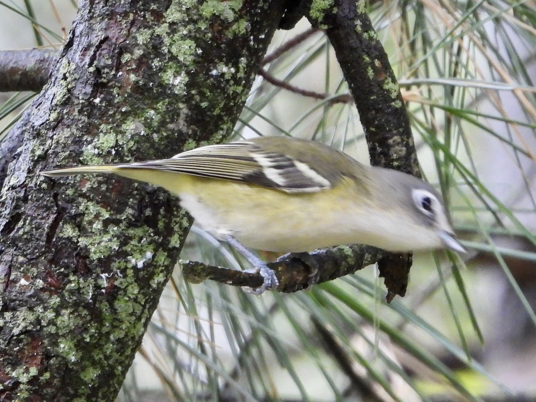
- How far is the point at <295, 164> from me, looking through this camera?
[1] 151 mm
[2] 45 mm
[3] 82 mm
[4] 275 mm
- 4
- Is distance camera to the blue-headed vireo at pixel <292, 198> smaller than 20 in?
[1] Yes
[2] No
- 1
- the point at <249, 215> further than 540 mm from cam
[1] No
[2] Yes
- 1
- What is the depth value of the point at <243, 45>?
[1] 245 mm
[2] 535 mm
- 1
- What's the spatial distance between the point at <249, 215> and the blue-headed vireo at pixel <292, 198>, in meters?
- 0.015 m
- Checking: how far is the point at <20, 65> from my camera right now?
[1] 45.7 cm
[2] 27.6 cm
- 2
